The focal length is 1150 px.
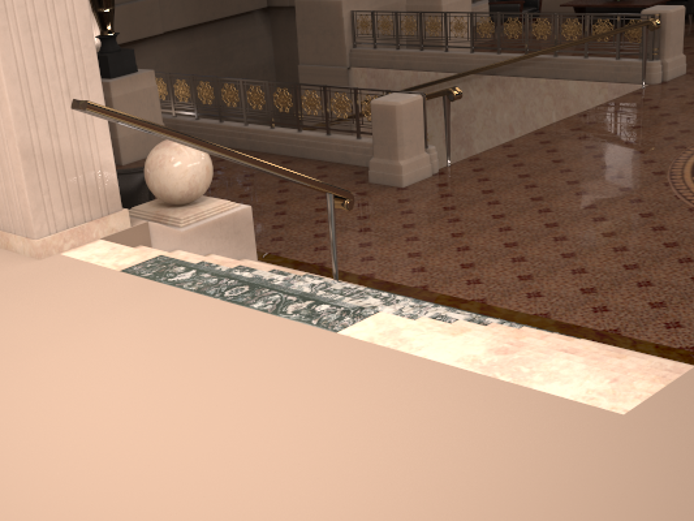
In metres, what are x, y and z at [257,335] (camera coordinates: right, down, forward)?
(-0.45, 0.37, 5.76)

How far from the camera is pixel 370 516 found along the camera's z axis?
13.3 ft

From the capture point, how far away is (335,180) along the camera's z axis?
1206 cm

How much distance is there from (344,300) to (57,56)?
7.82ft

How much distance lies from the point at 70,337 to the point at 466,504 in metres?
2.66

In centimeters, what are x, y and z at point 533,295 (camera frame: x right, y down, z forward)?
(135, 26, 861)

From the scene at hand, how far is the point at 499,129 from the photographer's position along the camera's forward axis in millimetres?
16453

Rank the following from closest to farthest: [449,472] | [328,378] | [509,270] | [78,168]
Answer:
[449,472] → [328,378] → [78,168] → [509,270]

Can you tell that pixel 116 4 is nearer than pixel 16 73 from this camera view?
No

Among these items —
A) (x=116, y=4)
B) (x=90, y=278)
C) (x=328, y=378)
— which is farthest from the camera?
(x=116, y=4)

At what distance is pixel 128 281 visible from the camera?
6690 mm

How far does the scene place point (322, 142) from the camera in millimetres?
12802

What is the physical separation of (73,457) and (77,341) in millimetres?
1310

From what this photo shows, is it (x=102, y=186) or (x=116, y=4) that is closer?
(x=102, y=186)

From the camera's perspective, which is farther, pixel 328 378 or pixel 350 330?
pixel 350 330

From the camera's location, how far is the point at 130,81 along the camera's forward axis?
44.3ft

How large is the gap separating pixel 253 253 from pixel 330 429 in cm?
401

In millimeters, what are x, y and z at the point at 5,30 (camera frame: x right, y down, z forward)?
(-2016, -1354, 6860)

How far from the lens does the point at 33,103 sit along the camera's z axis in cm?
707

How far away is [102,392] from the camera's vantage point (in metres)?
5.25

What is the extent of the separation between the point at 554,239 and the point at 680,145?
2.98m

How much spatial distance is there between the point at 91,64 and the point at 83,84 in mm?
132

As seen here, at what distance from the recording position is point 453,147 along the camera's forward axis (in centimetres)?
1708
